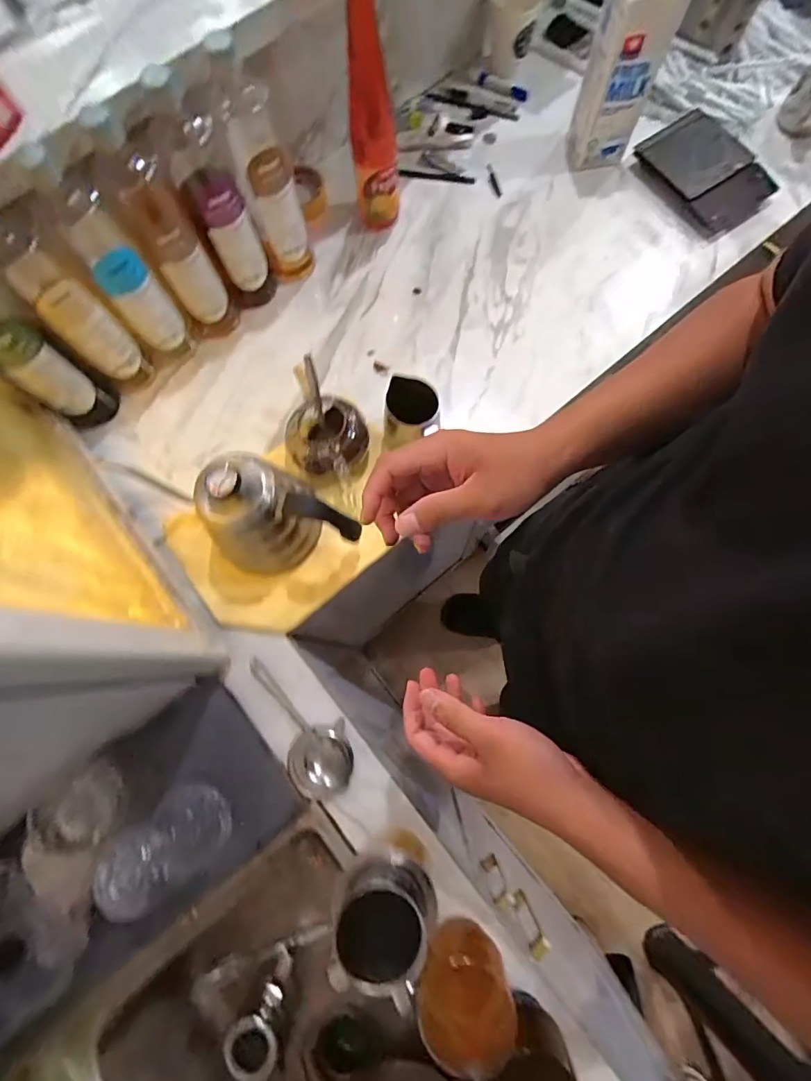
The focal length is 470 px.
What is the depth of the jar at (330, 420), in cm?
57.8
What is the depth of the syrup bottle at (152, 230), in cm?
55.7
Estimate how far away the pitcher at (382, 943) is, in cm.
40.1
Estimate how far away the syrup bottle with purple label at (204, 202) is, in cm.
56.1
